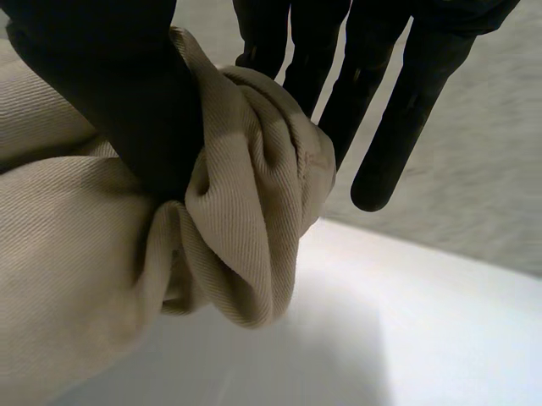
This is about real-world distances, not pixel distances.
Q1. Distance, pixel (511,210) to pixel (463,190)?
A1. roughly 7 centimeters

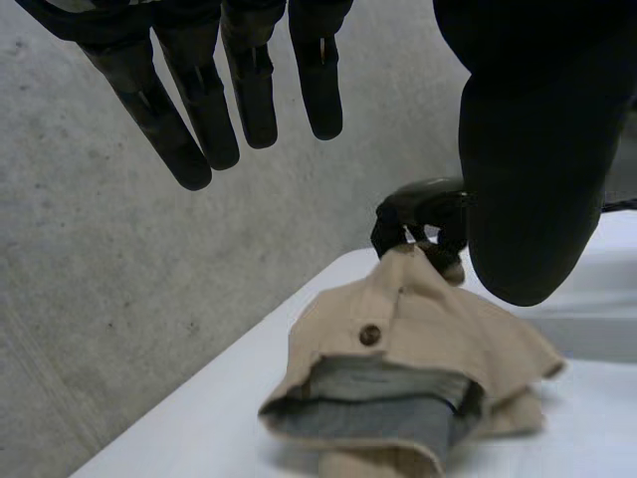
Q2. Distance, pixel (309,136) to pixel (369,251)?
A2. roughly 32 centimeters

